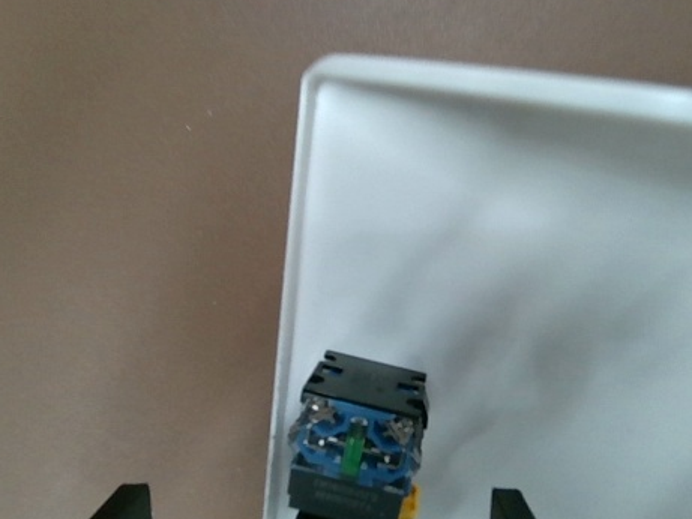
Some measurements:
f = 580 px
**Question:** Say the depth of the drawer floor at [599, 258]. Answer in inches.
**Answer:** roughly 9.1 inches

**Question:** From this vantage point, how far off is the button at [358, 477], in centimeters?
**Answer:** roughly 17.7 centimeters

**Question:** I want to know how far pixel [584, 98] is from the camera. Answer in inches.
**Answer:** roughly 8.5 inches

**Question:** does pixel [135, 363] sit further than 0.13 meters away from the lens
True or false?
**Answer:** true

